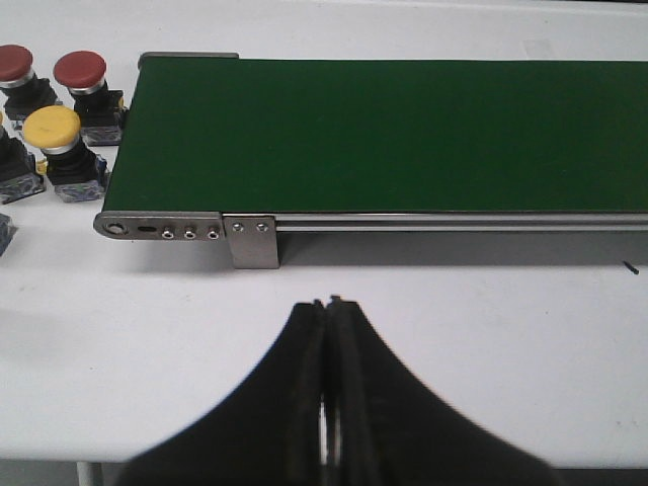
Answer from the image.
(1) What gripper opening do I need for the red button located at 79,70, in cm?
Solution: 3.7 centimetres
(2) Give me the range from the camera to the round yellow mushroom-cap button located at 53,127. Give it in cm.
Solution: 34.6 centimetres
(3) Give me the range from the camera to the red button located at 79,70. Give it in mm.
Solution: 378 millimetres
